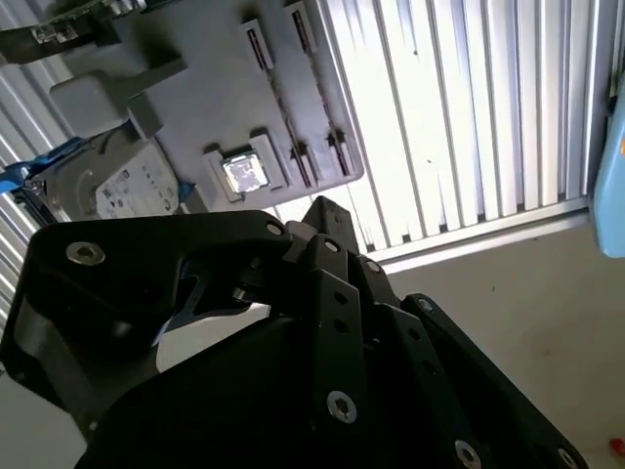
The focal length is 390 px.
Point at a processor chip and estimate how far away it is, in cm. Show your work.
Pixel: (244, 170)
Edges: (238, 156), (252, 191)
Span in the image = √((252 − 238)² + (191 − 156)²) = 38 px
Actual span ≈ 3.5 cm
Depth = focal length × actual span ÷ span in the image = 390 × 3.5 ÷ 38 = 35.9 cm
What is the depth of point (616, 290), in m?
0.47
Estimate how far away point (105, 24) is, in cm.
29.6
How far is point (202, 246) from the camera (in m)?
0.09
